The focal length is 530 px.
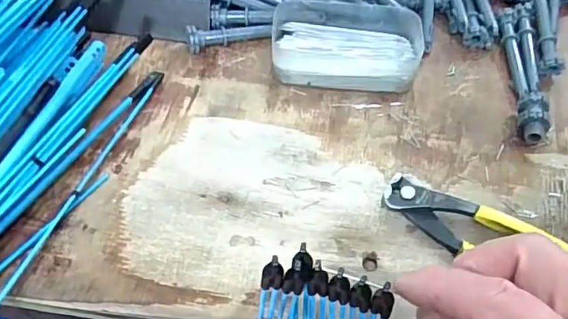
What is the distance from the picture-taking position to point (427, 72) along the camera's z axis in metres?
0.447

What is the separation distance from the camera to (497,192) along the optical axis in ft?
1.223

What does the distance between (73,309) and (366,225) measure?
19.0 cm

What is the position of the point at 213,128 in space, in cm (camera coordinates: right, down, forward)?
(-5.3, -2.3, 40.3)

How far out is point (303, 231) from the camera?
353mm

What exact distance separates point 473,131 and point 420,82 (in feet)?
0.207

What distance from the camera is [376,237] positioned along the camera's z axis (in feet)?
1.150

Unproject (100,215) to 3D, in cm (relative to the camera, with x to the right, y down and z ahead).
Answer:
(-12.1, 3.7, 35.6)

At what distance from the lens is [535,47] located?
17.86 inches

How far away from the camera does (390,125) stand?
0.409m

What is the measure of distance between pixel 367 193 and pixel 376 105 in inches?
3.37

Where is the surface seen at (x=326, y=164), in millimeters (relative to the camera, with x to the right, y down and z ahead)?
(32, 4, 386)

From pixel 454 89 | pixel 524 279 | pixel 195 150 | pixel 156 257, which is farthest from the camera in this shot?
pixel 454 89

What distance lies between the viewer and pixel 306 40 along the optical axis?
44.1 centimetres

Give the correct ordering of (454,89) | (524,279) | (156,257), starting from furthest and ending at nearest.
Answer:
(454,89), (156,257), (524,279)

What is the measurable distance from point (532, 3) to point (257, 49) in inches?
10.10

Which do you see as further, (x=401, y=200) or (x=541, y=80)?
(x=541, y=80)

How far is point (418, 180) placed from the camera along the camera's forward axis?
1.242 ft

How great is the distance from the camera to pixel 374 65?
1.383 ft

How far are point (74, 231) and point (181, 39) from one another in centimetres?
19.0

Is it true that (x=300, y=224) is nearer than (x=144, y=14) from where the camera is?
Yes

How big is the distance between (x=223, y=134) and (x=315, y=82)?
0.288 ft

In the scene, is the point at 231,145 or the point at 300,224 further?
the point at 231,145
